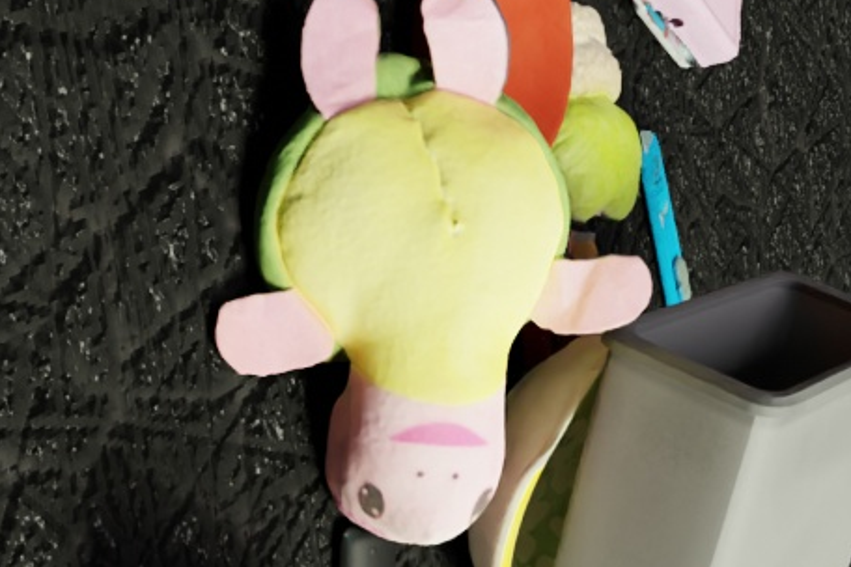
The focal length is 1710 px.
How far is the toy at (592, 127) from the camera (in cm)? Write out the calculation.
Edge pixels: (571, 2), (630, 212)
True span: about 11.4 cm
Span in the image = sqrt((630 - 571)^2 + (212 - 2)^2) = 218 px
Depth = focal length * true span / span in the image = 1710 * 11.4 / 218 = 89.4 cm
